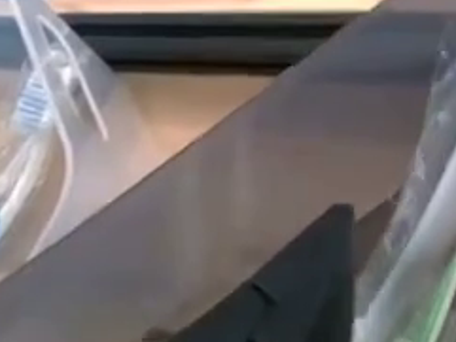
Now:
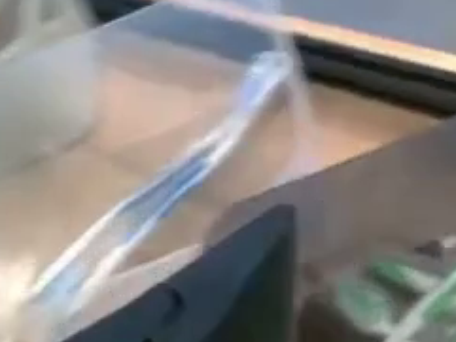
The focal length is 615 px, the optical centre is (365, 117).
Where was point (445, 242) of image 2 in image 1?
hidden
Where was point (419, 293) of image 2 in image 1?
hidden
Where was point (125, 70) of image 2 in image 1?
out of view
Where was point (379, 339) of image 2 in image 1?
out of view
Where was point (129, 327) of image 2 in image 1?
on the gripper
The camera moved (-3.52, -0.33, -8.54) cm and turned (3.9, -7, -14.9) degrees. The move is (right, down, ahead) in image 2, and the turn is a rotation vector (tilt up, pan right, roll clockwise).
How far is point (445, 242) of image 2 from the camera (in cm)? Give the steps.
Match in image 1: hidden, so can't triangulate
Depth by eye ≈ 28.3 cm
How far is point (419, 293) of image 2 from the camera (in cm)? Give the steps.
Match in image 1: hidden, so can't triangulate
Depth by eye ≈ 26.7 cm
